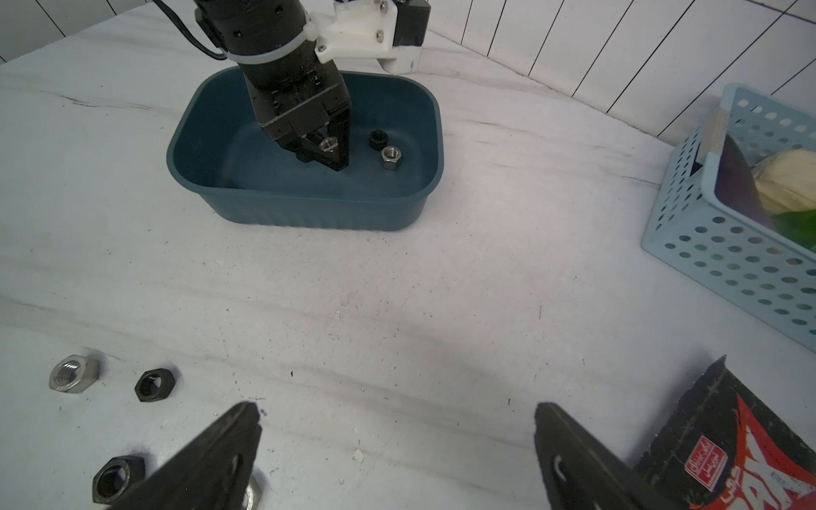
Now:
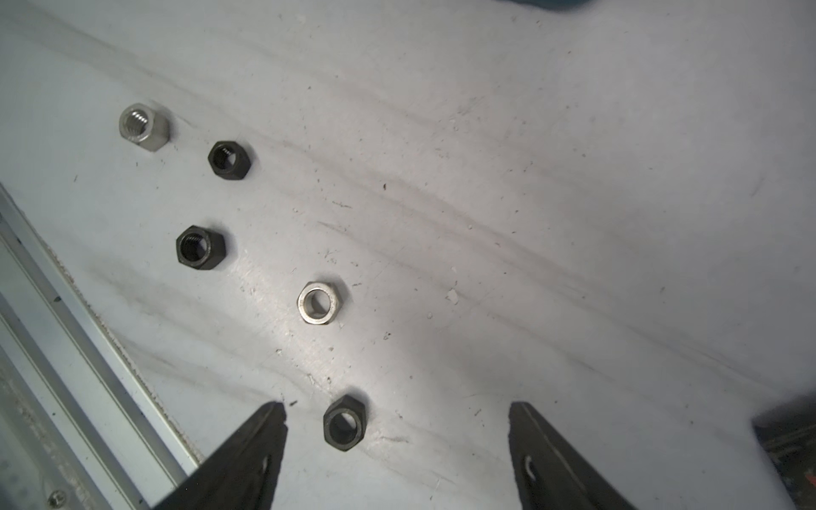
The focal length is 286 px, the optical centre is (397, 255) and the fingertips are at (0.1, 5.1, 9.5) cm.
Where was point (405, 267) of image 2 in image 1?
[315, 440]
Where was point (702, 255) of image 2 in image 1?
[525, 367]
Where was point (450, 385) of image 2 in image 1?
out of view
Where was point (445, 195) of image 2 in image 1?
[340, 368]
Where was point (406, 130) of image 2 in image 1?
[304, 325]
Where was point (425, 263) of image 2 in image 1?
[331, 431]
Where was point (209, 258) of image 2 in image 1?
[127, 487]
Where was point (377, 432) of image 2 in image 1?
out of view
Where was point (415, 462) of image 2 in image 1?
out of view
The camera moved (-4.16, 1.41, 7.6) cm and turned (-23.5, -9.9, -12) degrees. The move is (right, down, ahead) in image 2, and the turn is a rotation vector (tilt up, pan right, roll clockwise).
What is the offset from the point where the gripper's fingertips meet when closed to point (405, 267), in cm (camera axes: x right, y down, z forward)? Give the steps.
Match in image 1: (315, 440)
Lens distortion: small
Corrected for the turn = (315, 440) rotated by (23.5, 9.9, 12) degrees = (355, 287)
Disparity in x = 355 - 405 = -50 px
Pixels from centre = 355 - 397 = -42 px
Depth = (focal length * move right - pixels from centre * move ahead) / disparity = (286 * (-4.16) - (-42) * 7.6) / (-50) = (-1189.76 - (-319.2)) / (-50) = -870.56 / (-50) = 17.4 cm
Right of the camera = (x - centre x) * depth / focal length = (405 - 397) * 17.4 / 286 = 0.5 cm
Down from the camera = (y - centre y) * depth / focal length = (267 - 255) * 17.4 / 286 = 0.7 cm
From the fingertips = (right, down, depth) - fingertips = (0.5, 0.7, 17.4) - (0.1, 5.1, 9.5) = (0.4, -4.4, 7.9) cm
Would closing now pinch that exact spot? no
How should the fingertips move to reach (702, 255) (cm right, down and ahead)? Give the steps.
Match in image 1: (525, 367)
Lens distortion: small
Corrected for the turn = (525, 367) rotated by (23.5, 9.9, 12) degrees = (560, 278)
Disparity in x = 560 - 702 = -142 px
Pixels from centre = 560 - 397 = 163 px
Depth = (focal length * move right - pixels from centre * move ahead) / disparity = (286 * (-4.16) - 163 * 7.6) / (-142) = (-1189.76 - 1238.8) / (-142) = -2428.56 / (-142) = 17.1 cm
Right of the camera: about 18.4 cm
Down from the camera: about 0.0 cm
From the fingertips = (right, down, depth) - fingertips = (18.4, 0.0, 17.1) - (0.1, 5.1, 9.5) = (18.3, -5.1, 7.6) cm
Would closing now pinch that exact spot? no
